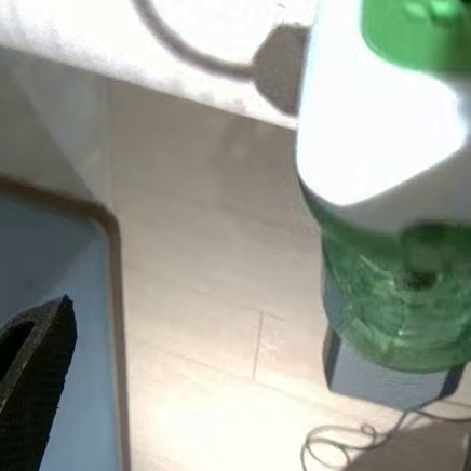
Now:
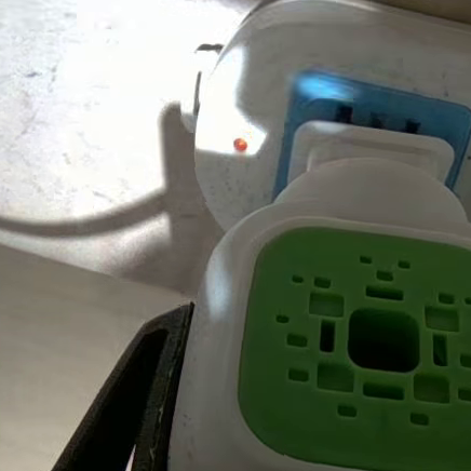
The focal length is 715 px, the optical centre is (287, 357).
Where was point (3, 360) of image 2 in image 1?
[135, 261]
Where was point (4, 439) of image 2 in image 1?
[136, 335]
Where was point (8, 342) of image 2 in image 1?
[140, 245]
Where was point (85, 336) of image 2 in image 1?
[208, 238]
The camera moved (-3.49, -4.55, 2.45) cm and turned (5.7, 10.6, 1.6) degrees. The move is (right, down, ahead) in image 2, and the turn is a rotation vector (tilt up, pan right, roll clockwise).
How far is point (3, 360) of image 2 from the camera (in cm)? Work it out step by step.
In image 1: (135, 261)
Lens distortion: small
Without the rotation = (135, 261) rotated by (-5.7, -10.6, -1.6) degrees = (-11, 336)
Parallax in y = 336 − 360 = -24 px
Pixels from centre = 336 − 357 = -21 px
Depth = (focal length × move down − pixels from centre × move ahead) ÷ parallax = (715 × (-4.55) − (-21) × 2.45) ÷ (-24) = (-3253.25 − (-51.45)) ÷ (-24) = -3201.8 ÷ (-24) = 133.4 cm
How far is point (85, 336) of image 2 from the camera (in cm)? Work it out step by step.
In image 1: (208, 238)
Lens distortion: small
Without the rotation = (208, 238) rotated by (-5.7, -10.6, -1.6) degrees = (69, 311)
Parallax in y = 311 − 336 = -25 px
Pixels from centre = 311 − 357 = -46 px
Depth = (focal length × move down − pixels from centre × move ahead) ÷ parallax = (715 × (-4.55) − (-46) × 2.45) ÷ (-25) = (-3253.25 − (-112.7)) ÷ (-25) = -3140.55 ÷ (-25) = 125.6 cm
